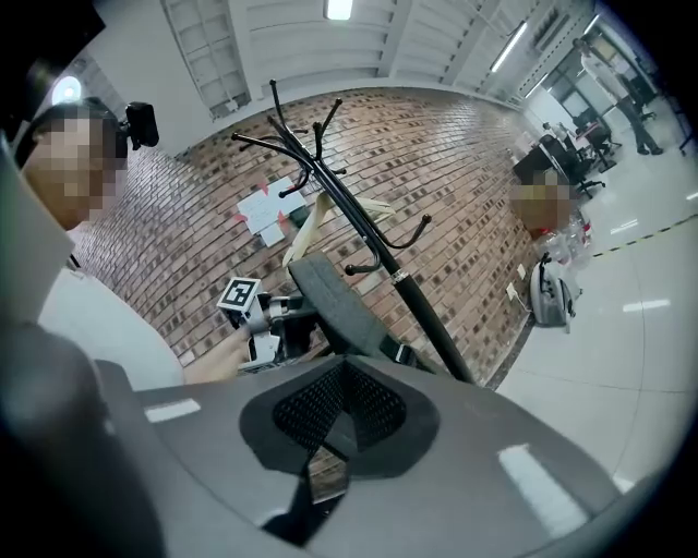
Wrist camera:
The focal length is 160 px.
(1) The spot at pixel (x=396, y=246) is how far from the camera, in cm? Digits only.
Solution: 37.9
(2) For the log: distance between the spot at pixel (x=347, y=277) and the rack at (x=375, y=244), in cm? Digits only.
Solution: 33.7
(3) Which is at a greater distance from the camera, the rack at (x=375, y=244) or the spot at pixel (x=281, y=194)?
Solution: spot at pixel (x=281, y=194)
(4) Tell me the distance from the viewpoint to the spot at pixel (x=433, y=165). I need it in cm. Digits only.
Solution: 88.8
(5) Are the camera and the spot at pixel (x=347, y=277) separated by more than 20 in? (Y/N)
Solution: Y
